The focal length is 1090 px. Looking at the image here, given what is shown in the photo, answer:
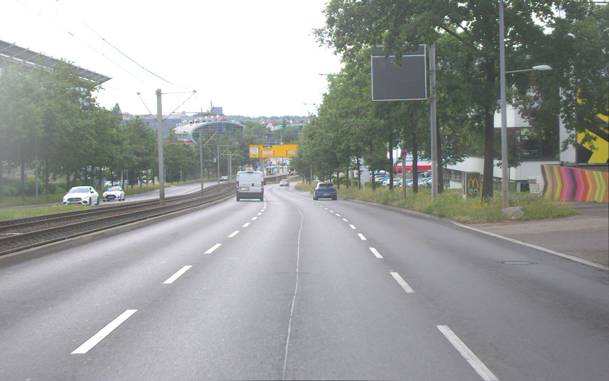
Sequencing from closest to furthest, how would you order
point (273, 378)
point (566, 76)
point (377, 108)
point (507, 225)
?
point (273, 378) < point (507, 225) < point (566, 76) < point (377, 108)

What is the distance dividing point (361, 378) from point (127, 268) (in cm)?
989

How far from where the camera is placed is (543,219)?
32239 mm

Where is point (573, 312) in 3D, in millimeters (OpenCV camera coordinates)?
(3033, 1395, 12143)

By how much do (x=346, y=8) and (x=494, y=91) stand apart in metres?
5.92

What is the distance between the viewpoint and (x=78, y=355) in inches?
356

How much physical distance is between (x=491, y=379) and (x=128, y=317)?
15.3 feet

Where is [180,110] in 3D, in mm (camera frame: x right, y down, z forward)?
(-7814, -4834, 69653)

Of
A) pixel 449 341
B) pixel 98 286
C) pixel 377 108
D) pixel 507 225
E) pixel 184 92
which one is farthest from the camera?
pixel 184 92

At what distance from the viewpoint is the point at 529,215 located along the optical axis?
3266cm

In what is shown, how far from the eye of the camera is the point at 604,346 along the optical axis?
9.89 meters

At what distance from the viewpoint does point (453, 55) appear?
50178mm

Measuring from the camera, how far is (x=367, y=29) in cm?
3729

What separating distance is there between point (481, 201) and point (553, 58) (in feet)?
21.8

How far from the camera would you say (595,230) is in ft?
85.9

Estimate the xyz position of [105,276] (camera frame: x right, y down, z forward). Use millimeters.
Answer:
(-2923, 1319, 16129)

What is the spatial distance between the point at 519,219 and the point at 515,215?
498 millimetres

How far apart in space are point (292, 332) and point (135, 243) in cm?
1383

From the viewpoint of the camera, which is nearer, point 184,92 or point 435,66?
point 435,66

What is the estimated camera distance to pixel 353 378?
8.20 meters

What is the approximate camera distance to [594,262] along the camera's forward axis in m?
18.5

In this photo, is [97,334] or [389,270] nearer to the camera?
[97,334]

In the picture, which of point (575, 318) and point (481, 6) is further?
point (481, 6)
